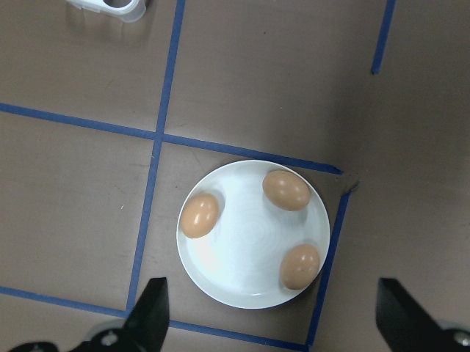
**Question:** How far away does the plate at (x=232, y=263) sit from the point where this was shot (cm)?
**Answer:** 45.9 centimeters

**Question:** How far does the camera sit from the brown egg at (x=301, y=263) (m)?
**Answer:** 0.427 meters

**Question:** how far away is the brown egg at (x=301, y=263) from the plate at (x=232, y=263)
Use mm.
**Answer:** 93 millimeters

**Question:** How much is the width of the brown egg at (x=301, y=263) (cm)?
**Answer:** 4.8 centimeters

